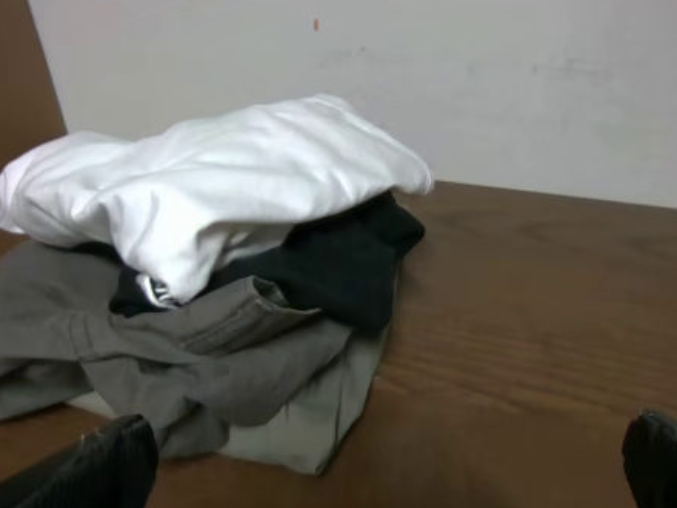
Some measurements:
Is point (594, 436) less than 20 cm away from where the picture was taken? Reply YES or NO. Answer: NO
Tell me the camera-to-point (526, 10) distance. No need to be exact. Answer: 49 cm
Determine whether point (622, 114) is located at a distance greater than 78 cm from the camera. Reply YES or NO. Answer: NO
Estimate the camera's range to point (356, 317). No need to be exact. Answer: 29 cm
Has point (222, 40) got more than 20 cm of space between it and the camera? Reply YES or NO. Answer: YES
